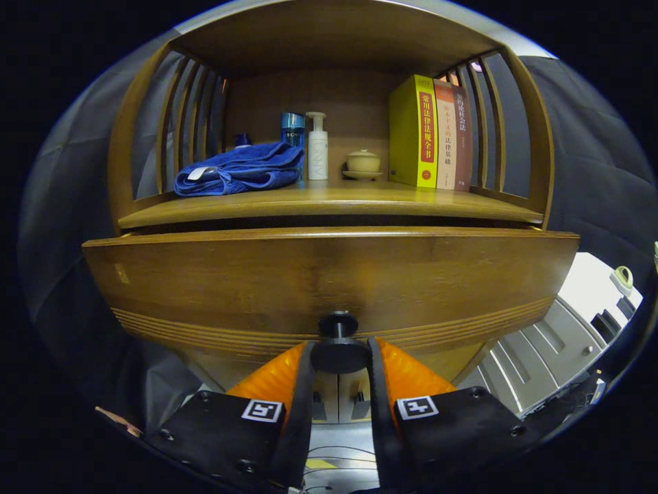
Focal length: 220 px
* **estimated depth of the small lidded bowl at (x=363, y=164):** 17.7 inches
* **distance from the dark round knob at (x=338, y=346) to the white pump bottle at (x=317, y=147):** 18.8 inches
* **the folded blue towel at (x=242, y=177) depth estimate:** 10.6 inches
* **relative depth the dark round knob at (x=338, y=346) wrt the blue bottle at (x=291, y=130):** -12.2 inches
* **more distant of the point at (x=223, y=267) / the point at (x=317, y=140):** The point at (x=317, y=140)
